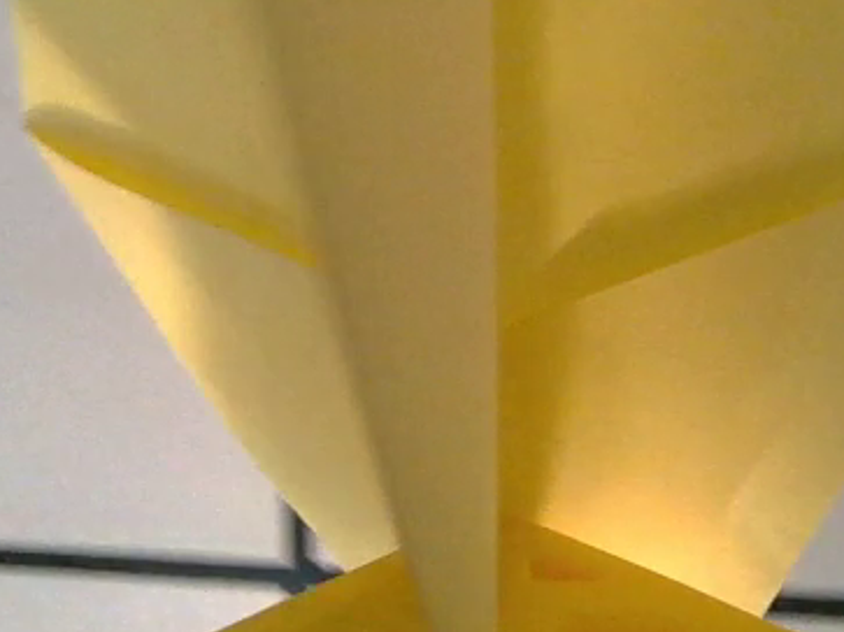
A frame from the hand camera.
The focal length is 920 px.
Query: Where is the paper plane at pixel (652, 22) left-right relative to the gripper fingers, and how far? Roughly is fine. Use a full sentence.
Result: To line the gripper up with the paper plane, it needs to move 2 cm to the right.
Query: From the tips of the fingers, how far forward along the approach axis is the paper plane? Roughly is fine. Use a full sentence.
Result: The approach-axis offset between the TCP and the paper plane is 4 cm.
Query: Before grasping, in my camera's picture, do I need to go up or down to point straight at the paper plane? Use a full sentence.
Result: Aiming the end effector at the paper plane requires, in the camera image, a move up.
